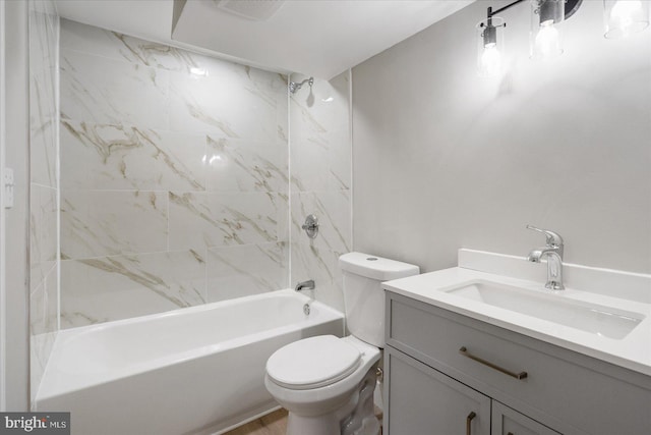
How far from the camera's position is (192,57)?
232cm

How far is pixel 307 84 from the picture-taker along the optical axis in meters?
2.52

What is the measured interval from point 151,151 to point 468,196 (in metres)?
2.02

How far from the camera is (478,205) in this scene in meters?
1.41

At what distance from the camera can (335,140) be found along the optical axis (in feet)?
7.34

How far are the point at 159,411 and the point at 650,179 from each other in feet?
7.13

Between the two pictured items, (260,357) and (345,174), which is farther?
(345,174)

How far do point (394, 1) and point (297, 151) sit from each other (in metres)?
1.44

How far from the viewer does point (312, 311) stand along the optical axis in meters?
2.36

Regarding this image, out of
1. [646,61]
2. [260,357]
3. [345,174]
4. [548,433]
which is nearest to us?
[548,433]

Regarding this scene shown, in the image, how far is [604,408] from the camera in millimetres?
688

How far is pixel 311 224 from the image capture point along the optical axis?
97.0 inches

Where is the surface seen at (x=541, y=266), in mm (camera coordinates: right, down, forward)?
(813, 184, 1189)

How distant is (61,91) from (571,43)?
8.40 ft

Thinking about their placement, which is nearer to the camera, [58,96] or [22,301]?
[22,301]

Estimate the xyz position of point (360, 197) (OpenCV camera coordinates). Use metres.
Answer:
(0.23, -0.13, 2.05)

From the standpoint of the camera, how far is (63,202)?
6.27ft

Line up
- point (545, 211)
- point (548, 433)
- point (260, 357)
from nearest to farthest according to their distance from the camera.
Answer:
point (548, 433) < point (545, 211) < point (260, 357)

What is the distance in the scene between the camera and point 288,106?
2758 millimetres

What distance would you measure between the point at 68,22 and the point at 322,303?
2411 mm

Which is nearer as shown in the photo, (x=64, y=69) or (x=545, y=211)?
(x=545, y=211)

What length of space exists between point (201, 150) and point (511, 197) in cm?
204

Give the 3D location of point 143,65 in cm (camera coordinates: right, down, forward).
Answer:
(-123, -103, 214)
